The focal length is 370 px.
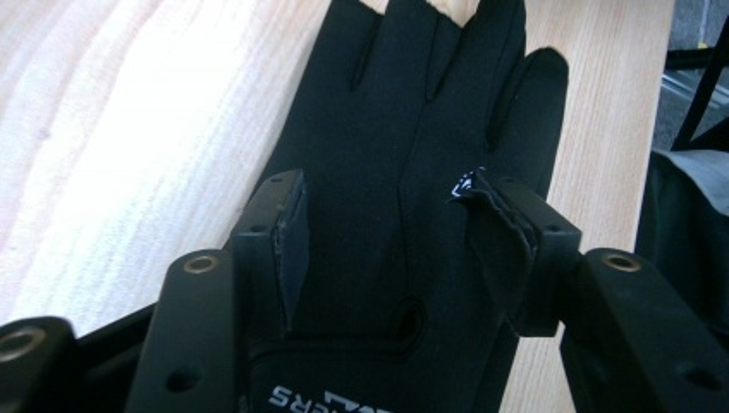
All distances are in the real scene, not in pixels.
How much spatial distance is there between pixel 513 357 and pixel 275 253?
3.95 inches

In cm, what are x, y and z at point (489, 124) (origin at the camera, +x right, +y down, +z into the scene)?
(4.9, -3.2, 14.6)

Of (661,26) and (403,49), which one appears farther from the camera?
(661,26)

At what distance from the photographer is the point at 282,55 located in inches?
6.17

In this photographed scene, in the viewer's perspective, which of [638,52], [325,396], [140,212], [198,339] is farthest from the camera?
[638,52]

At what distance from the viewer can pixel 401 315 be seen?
0.123 m

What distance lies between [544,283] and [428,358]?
0.192 ft

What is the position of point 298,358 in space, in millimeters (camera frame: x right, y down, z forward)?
(-18, 42, 104)

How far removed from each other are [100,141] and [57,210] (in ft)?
0.092

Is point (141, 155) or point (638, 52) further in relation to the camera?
point (638, 52)

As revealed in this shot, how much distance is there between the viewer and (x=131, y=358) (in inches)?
2.55

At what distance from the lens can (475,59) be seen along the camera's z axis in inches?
5.94

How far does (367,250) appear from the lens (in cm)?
11.5

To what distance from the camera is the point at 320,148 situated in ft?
0.399

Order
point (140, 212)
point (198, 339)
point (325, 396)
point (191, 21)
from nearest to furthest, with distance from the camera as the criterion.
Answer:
point (198, 339), point (325, 396), point (140, 212), point (191, 21)

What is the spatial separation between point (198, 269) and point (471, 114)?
0.115m

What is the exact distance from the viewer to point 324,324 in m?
0.107

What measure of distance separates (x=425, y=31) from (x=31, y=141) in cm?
15.1

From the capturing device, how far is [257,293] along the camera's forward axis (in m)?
0.077

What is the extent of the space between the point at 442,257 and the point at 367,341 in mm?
36

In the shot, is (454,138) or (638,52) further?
(638,52)

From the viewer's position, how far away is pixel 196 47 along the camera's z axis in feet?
0.495

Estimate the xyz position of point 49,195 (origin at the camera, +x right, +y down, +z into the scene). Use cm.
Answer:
(-11.0, -0.4, 12.9)
